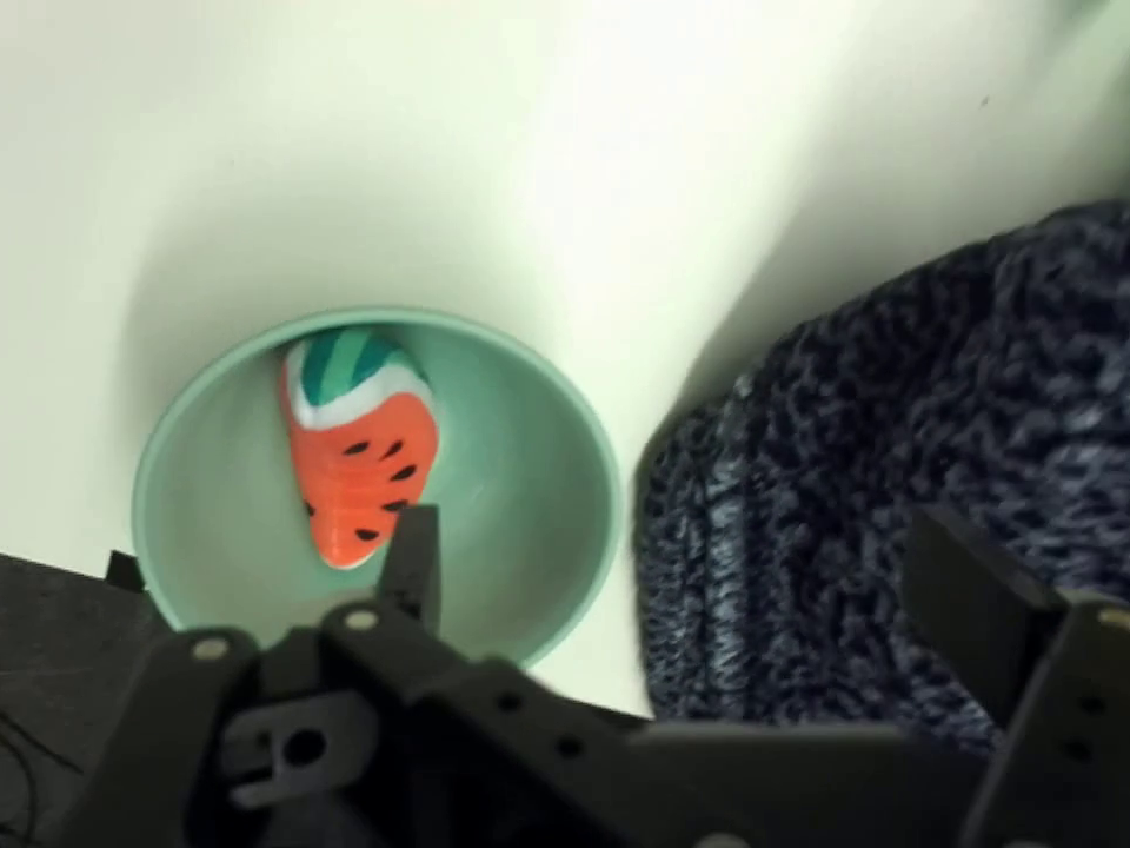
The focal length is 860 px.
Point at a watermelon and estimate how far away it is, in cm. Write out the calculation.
Location: (363, 464)
Endpoints: (291, 458), (439, 431)
Span in the image = sqrt((439 - 291)^2 + (458 - 431)^2) = 150 px
True span: about 5.7 cm
Depth = focal length * true span / span in the image = 860 * 5.7 / 150 = 32.7 cm
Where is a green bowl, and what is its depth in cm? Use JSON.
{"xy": [522, 470], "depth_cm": 36.1}
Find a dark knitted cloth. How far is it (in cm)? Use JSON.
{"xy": [923, 388], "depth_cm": 30.2}
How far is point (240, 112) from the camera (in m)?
0.315
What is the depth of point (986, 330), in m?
0.284
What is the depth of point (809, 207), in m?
0.359
